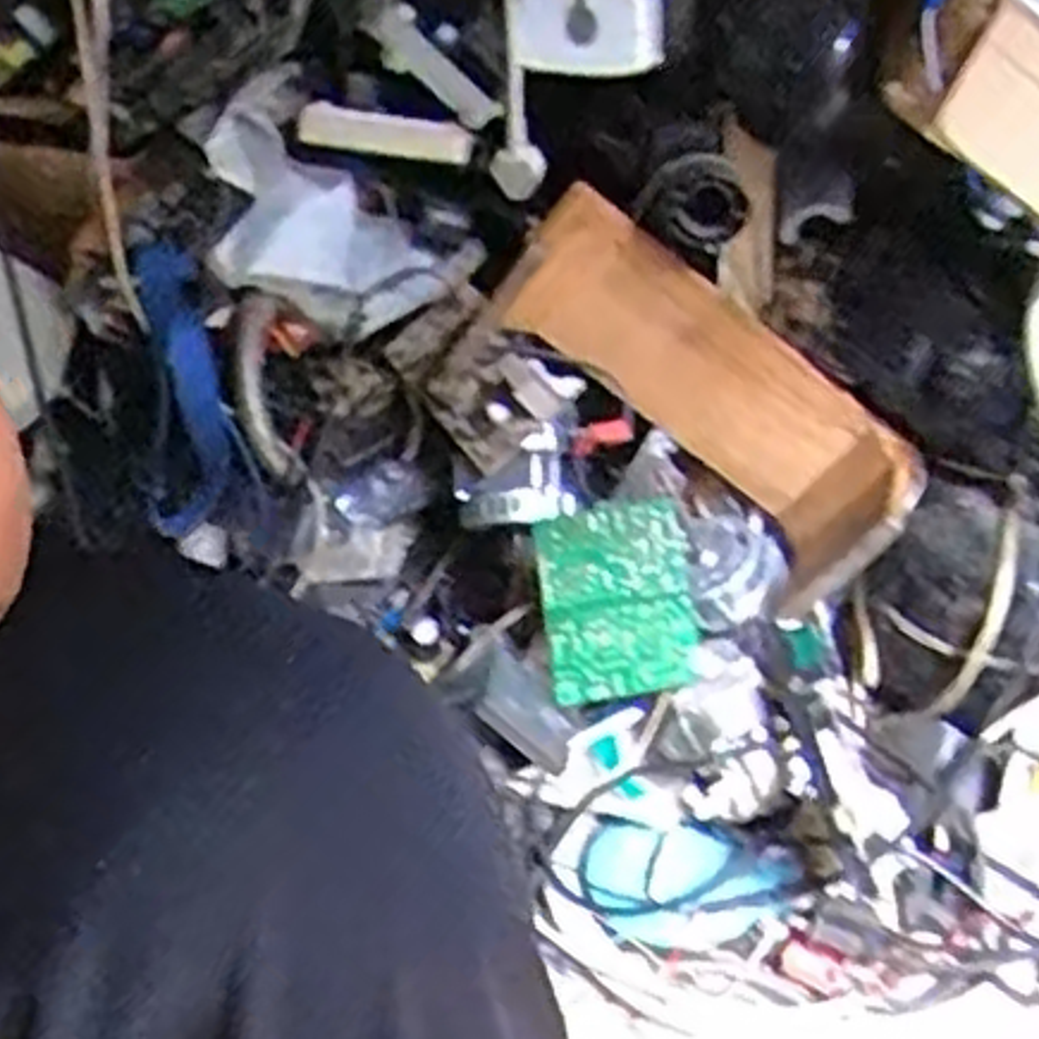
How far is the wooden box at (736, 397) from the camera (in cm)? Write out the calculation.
Edge pixels: (542, 220), (878, 554)
Physical span ≈ 31.8 cm
Span in the image = √((878 − 542)² + (554 − 220)²) = 474 px
Focal length ≈ 1330 px
Distance = focal length × physical span / span in the image = 1330 × 31.8 / 474 = 89.2 cm
